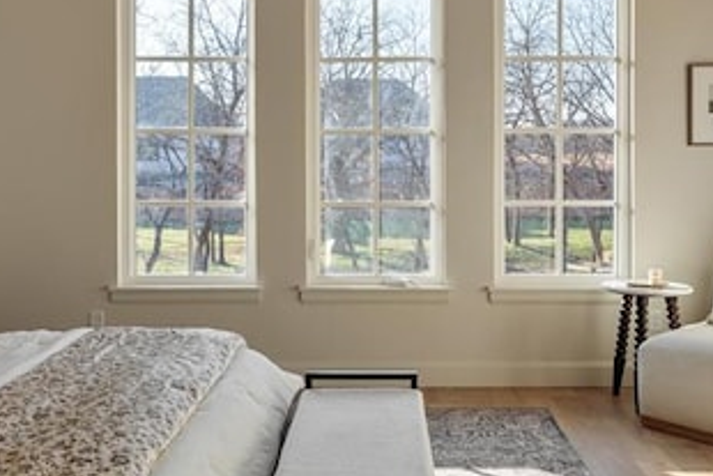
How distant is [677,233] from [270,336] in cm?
237

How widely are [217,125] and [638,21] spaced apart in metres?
2.46

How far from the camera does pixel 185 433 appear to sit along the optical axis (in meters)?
2.11

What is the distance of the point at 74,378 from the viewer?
2.35m

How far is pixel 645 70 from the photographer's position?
4.59 metres

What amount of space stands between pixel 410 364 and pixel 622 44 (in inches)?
86.6

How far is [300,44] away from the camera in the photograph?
458 centimetres

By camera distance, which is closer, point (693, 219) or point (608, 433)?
point (608, 433)

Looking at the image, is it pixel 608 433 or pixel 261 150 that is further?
pixel 261 150

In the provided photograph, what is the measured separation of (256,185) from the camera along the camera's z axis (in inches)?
182

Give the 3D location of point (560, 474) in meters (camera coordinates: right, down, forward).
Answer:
(0.83, 0.96, 3.40)

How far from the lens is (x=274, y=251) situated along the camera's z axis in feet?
15.2

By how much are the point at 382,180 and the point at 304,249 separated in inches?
23.6

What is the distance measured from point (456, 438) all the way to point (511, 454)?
0.30m

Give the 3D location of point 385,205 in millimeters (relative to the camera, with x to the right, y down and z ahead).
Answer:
(164, -188, 4711)

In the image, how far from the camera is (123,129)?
465cm

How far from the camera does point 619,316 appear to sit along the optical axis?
14.9 ft

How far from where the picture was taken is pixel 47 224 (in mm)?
4619

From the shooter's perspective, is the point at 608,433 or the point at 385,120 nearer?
the point at 608,433

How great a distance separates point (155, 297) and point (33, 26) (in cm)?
167

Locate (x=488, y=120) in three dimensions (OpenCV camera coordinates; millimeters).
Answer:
(744, -664, 4605)
